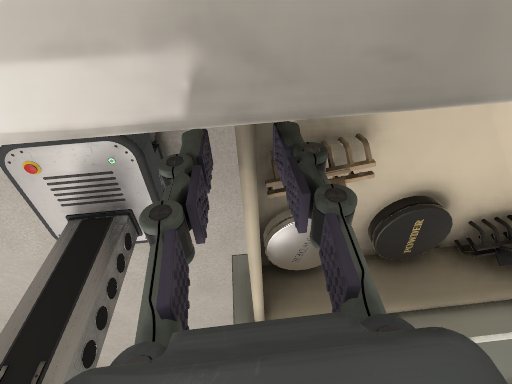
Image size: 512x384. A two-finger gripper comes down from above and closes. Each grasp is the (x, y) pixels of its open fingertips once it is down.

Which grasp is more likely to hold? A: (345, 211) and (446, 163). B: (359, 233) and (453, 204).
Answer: B

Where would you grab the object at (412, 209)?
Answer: [[359, 240], [452, 202]]

